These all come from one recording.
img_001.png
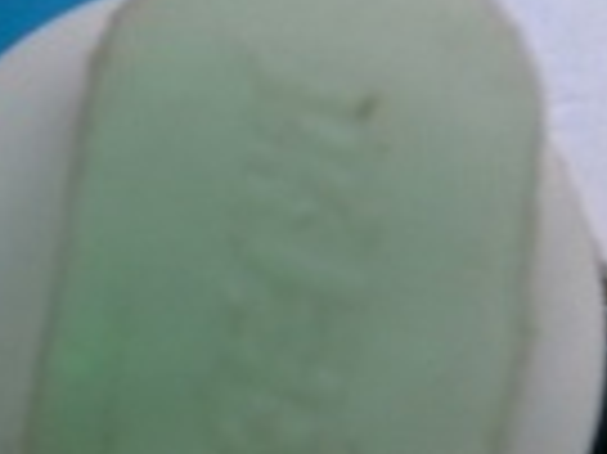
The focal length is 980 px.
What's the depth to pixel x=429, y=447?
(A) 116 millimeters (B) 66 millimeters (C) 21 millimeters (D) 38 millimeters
B
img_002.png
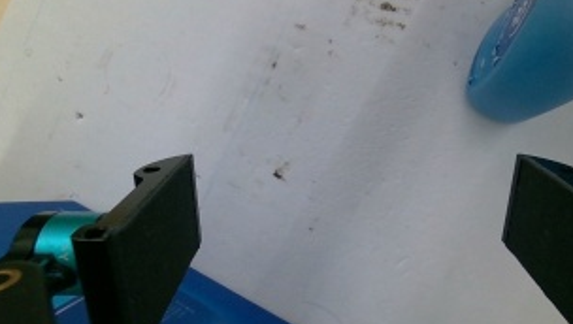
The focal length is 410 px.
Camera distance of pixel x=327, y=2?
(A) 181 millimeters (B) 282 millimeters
B
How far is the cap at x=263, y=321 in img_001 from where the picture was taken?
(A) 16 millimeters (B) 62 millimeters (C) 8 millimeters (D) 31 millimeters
B
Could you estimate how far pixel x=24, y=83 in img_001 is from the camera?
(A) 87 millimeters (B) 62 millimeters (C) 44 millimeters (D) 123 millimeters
B
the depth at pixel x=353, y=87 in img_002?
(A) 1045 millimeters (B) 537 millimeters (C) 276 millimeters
C
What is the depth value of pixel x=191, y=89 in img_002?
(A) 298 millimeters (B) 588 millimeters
A
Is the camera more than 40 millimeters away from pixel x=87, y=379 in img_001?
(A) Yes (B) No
A
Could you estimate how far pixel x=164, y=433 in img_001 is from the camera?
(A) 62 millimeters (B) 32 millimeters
A
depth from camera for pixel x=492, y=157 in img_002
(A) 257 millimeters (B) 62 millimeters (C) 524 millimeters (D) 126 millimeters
A
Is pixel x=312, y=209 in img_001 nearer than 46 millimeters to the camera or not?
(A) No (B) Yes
A
